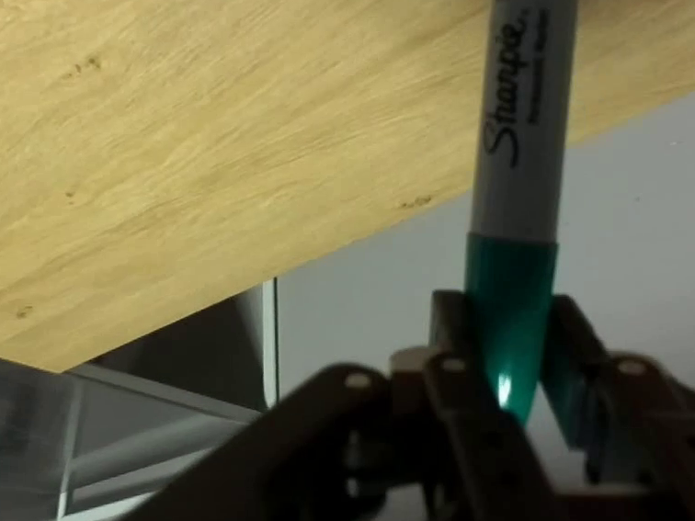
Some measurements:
Estimate the camera's range to point 413,267.
Options: 198.5 centimeters | 42.2 centimeters | 430.2 centimeters | 91.6 centimeters
91.6 centimeters
What is the distance between point 268,422 and point 643,96, measured point to point?
Options: 67.3 centimeters | 110.9 centimeters | 182.8 centimeters | 40.8 centimeters
40.8 centimeters
Need to know the nearer one: point 39,421 or point 70,54.
Options: point 39,421 | point 70,54
point 70,54
What is the direct line distance between point 39,421 and point 576,160?
Options: 258.5 centimeters | 114.0 centimeters | 75.7 centimeters | 171.7 centimeters
75.7 centimeters
is the camera less than 30 centimeters away from point 268,422
Options: No | Yes
Yes
i need the depth for point 195,515
Options: 14.1 centimeters | 8.8 centimeters
8.8 centimeters
Find the distance between point 643,96 and the camera.
Options: 20.2 centimeters | 9.4 centimeters | 43.5 centimeters | 93.7 centimeters
43.5 centimeters
From where this photo was taken, how far away is point 576,160?
Options: 145.9 centimeters | 79.9 centimeters | 43.8 centimeters
79.9 centimeters
